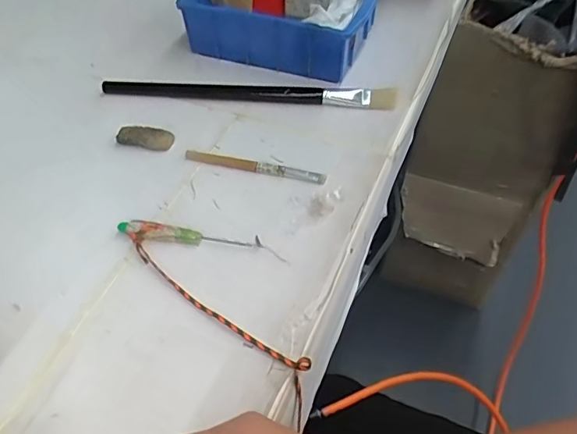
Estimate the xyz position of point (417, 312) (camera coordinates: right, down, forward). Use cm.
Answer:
(33.7, 25.0, 131.7)

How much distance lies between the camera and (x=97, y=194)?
0.43 metres

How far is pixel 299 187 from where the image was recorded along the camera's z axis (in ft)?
1.42

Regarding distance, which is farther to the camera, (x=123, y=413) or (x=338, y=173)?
(x=338, y=173)

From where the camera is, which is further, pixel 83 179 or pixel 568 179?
pixel 568 179

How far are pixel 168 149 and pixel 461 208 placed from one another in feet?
2.32

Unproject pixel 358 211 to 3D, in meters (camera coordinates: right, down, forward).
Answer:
(0.057, -0.005, 0.413)

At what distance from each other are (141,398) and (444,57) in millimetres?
542

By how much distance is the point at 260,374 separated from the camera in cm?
32.9

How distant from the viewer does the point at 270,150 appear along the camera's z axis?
47.6 cm

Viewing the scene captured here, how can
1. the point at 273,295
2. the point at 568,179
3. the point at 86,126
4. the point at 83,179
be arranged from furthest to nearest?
the point at 568,179 → the point at 86,126 → the point at 83,179 → the point at 273,295

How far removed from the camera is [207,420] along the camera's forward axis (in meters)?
0.31

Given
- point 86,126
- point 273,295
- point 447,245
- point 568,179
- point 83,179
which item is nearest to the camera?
point 273,295

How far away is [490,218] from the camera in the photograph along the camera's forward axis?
3.349 feet

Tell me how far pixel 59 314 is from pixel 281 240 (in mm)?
171

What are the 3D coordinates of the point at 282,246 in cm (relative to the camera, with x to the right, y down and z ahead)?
(-0.5, 2.3, 39.3)

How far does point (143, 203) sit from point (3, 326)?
0.14m

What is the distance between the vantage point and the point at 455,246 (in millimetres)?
1029

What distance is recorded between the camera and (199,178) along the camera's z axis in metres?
0.45

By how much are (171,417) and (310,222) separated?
179mm

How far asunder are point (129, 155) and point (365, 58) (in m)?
0.55

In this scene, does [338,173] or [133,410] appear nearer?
[133,410]

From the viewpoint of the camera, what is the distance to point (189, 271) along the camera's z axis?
38.0cm
